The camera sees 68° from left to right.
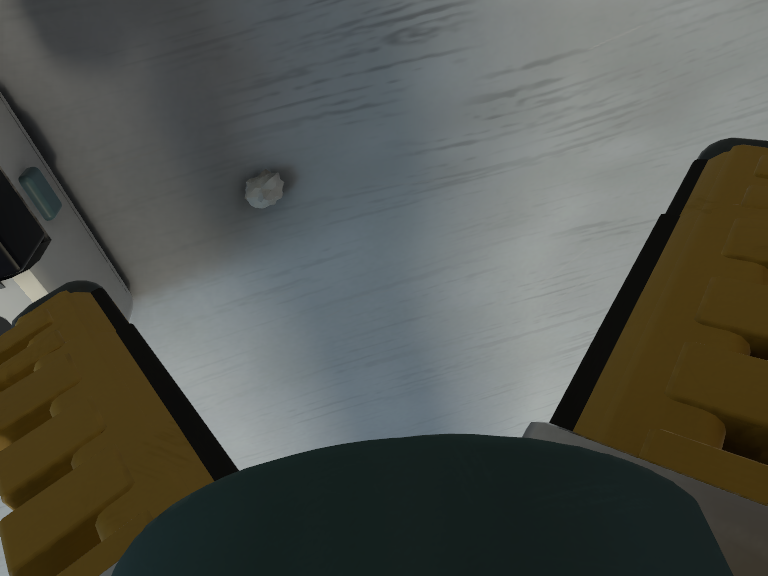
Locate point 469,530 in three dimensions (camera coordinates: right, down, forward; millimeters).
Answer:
(6, 17, 40)

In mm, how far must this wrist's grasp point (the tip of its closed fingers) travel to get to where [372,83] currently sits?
119

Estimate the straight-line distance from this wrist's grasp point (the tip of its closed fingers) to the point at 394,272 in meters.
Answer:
0.14

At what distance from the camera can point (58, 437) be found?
0.262ft

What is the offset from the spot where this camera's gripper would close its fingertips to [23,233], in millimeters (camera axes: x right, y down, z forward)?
(-110, -14, 53)

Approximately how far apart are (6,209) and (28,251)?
0.043ft

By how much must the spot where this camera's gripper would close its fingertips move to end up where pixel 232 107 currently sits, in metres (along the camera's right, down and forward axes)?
(-0.057, -0.063, 0.089)

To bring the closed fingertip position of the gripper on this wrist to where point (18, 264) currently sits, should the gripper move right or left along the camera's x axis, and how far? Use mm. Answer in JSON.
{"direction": "left", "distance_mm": 107}

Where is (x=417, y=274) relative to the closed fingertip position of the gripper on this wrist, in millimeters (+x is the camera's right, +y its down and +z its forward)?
(13, -4, 144)

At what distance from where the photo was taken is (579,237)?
269mm

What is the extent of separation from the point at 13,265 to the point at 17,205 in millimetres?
21

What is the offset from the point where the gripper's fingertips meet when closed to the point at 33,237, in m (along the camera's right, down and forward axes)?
(-0.110, -0.013, 0.057)

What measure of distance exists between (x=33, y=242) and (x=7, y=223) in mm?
11

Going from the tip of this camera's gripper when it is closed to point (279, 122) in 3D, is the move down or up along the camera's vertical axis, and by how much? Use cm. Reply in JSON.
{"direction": "up", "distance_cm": 5.9}

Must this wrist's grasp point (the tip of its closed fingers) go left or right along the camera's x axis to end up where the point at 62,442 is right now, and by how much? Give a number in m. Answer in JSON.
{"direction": "left", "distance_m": 0.046}

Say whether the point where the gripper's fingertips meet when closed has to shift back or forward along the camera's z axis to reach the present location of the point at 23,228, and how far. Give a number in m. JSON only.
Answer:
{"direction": "forward", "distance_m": 0.054}

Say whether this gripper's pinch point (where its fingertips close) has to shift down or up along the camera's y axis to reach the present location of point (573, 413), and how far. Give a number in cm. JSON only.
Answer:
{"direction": "down", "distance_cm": 1.7}

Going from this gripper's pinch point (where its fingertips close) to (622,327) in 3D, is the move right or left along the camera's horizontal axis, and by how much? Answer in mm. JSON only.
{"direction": "right", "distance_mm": 29}

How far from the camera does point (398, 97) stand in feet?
0.71

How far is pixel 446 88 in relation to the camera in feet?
0.72
